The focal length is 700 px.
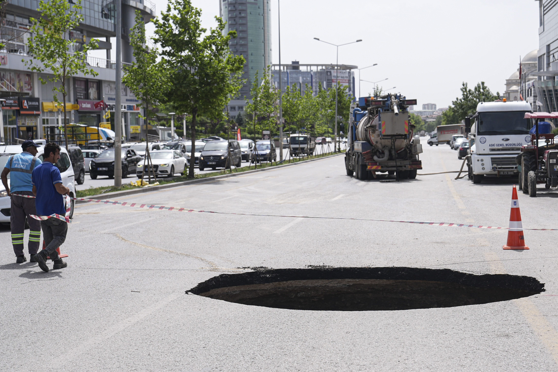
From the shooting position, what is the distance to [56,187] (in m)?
9.23

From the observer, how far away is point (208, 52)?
107ft

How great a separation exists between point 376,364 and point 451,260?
484cm

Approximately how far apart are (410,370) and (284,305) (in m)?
2.80

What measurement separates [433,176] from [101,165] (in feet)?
52.6

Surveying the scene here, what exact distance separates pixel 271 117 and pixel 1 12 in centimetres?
3600

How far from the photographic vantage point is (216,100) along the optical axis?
33024mm

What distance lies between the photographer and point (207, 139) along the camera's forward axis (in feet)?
191

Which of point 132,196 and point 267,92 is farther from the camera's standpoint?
point 267,92

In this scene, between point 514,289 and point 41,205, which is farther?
point 41,205

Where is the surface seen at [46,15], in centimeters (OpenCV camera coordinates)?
(-985, -724, 3054)

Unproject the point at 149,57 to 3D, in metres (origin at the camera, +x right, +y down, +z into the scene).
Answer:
(-6.23, -6.15, 34.36)

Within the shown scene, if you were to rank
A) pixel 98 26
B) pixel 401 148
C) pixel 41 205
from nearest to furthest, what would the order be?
1. pixel 41 205
2. pixel 401 148
3. pixel 98 26

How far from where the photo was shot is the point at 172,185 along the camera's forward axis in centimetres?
2755

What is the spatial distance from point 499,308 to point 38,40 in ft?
89.0

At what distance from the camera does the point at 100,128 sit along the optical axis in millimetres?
59814

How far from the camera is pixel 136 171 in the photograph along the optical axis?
3452cm

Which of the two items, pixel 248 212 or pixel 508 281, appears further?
pixel 248 212

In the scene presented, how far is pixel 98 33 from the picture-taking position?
79323mm

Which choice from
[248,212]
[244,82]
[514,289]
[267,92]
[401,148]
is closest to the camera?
[514,289]

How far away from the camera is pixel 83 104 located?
67.9 metres

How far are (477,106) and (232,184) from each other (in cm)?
1081

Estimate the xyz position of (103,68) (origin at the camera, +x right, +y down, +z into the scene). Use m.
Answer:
(-18.06, -12.09, 73.81)
